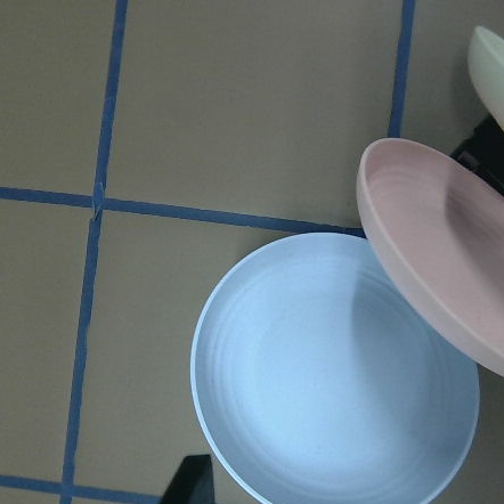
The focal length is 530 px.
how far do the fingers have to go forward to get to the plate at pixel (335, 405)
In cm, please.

22.3 cm forward.

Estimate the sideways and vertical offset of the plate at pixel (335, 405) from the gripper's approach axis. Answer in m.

The alignment correction needed for the plate at pixel (335, 405) in the gripper's own frame is 0.010 m left and 0.063 m down.

